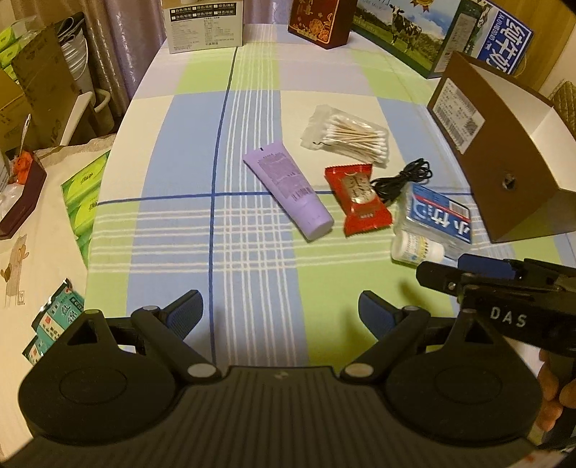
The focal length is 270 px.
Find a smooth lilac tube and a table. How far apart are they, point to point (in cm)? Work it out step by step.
Smooth lilac tube: at (287, 189), depth ≈ 23.7 cm
Table: at (180, 223), depth ≈ 23.6 cm
Difference in the image plane ≈ 10.3 cm
Depth difference = 23.7 - 23.6 = 0.1 cm
Distance = sqrt(difference in the image plane^2 + depth difference^2) = sqrt(10.3^2 + 0.1^2) = 10.3 cm
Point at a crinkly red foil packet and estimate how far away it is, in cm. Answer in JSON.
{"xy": [358, 199], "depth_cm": 23.9}
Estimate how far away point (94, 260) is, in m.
0.21
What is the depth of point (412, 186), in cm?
24.8
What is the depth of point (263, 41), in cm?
41.2
